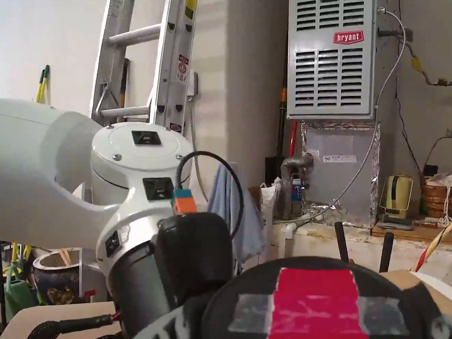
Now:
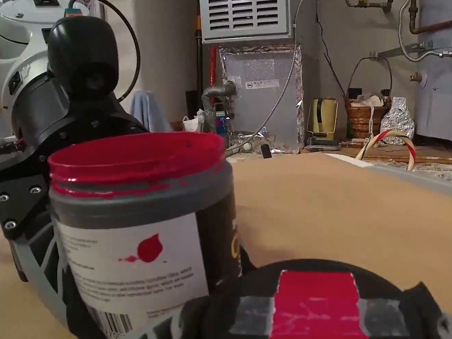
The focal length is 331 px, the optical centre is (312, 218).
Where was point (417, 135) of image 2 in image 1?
out of view
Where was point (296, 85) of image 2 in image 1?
[373, 162]
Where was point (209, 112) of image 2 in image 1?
[286, 181]
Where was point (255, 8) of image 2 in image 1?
[339, 88]
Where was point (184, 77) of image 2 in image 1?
[266, 144]
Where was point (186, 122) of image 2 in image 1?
[264, 189]
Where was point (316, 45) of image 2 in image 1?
[393, 121]
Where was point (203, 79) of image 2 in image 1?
[283, 147]
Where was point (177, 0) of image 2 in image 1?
[266, 74]
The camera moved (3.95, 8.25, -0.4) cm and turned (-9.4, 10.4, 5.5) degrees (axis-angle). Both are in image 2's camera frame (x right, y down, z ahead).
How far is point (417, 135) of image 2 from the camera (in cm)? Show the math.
Match in image 1: out of view, so can't triangulate
Estimated depth ≈ 156.3 cm
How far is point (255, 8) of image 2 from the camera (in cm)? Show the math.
Match in image 1: (339, 88)
Lens distortion: too large to triangulate
Estimated depth ≈ 116.4 cm
